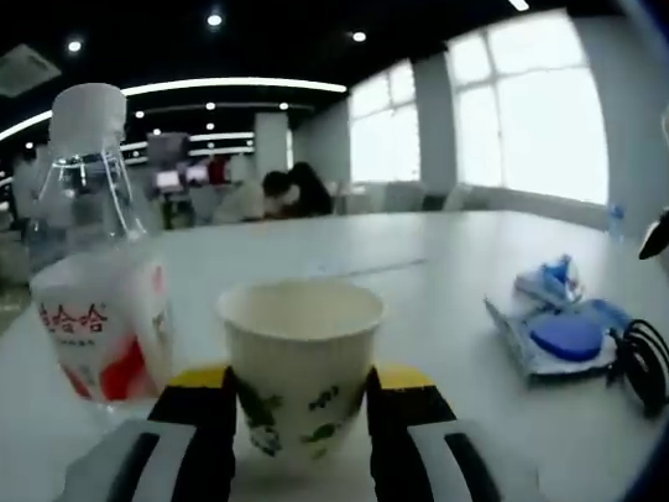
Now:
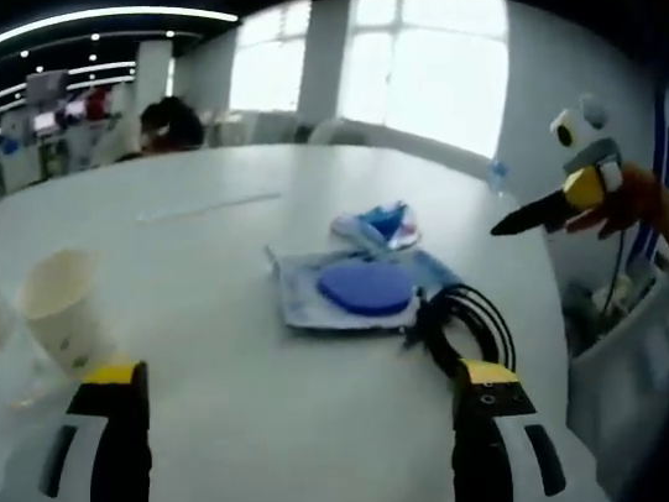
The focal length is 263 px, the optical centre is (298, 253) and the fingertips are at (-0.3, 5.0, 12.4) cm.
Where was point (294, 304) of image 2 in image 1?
[529, 354]
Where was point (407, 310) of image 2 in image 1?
[602, 353]
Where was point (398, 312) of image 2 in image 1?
[596, 355]
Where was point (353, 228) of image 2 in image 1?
[537, 283]
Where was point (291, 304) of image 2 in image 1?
[527, 354]
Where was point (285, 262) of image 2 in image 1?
[507, 317]
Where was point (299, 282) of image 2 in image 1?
[523, 335]
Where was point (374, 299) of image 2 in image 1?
[579, 345]
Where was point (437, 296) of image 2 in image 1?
[624, 334]
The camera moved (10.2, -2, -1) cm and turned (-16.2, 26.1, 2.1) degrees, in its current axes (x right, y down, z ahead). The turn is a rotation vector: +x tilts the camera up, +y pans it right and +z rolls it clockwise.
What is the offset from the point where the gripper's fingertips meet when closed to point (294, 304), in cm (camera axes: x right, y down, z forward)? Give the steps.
In image 1: (529, 354)
Lens distortion: too large to triangulate
Depth ≈ 22.0 cm
Right of the camera = (x − centre x) × depth / focal length = (294 − 298) × 22.0 / 263 = -0.3 cm
Down from the camera = (y − centre y) × depth / focal length = (304 − 253) × 22.0 / 263 = 4.3 cm
Offset = (right, down, depth) − fingertips = (-0.3, 4.3, 22.0) − (-0.3, 5.0, 12.4) = (0.0, -0.7, 9.6) cm
Between the fingers? no
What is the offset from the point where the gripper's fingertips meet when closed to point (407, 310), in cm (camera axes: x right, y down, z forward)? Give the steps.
In image 1: (602, 353)
Lens distortion: too large to triangulate
Depth ≈ 23.4 cm
Right of the camera ≈ 10.5 cm
Down from the camera ≈ 5.5 cm
Offset = (right, down, depth) − fingertips = (10.5, 5.5, 23.4) − (-0.3, 5.0, 12.4) = (10.8, 0.5, 11.0) cm
Between the fingers? no
